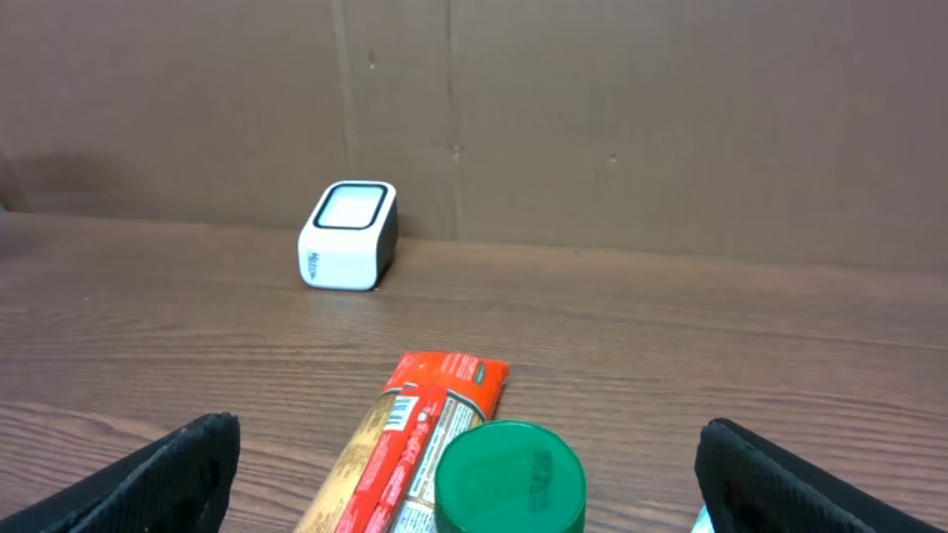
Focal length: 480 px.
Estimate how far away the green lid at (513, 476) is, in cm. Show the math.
Actual size ≈ 6.2 cm
Edge pixels: (436, 476), (584, 476)
Size in the image = 584 - 436 = 148 px
Distance = focal length × actual size / size in the image = 480 × 6.2 / 148 = 20.1 cm
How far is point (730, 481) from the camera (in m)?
0.083
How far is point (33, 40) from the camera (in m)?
0.684
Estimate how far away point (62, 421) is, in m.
0.354
